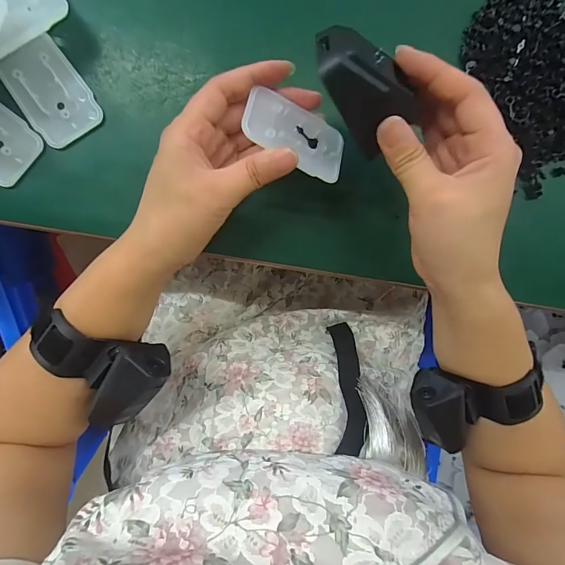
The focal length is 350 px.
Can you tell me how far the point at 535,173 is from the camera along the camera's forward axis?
0.28m

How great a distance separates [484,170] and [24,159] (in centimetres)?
29.0

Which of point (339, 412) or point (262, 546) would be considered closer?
point (262, 546)

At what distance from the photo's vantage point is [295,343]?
364 millimetres

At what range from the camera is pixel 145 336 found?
1.254 feet

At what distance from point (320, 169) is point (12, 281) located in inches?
13.52

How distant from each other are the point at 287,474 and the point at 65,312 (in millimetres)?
172

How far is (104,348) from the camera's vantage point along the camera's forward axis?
233mm

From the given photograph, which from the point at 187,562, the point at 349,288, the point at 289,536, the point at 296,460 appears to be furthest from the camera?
the point at 349,288

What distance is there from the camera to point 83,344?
22.6 cm

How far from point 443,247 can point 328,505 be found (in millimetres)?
161

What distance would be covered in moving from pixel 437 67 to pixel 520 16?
139 mm

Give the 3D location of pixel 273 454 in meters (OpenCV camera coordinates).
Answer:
(-0.006, 0.114, 0.233)

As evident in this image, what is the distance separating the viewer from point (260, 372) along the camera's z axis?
0.32 m

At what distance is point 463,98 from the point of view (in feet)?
0.62

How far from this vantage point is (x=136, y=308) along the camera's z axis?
23.6 centimetres

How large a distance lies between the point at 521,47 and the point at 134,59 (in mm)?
276

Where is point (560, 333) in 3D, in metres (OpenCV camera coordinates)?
(0.461, 0.085, 0.583)

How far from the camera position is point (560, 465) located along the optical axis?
0.26 meters

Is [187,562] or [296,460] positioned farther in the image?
[296,460]

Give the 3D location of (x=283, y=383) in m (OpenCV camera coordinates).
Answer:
(0.001, 0.088, 0.308)

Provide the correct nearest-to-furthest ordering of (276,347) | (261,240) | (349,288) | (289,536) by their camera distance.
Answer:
(289,536) < (261,240) < (276,347) < (349,288)

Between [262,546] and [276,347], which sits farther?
[276,347]
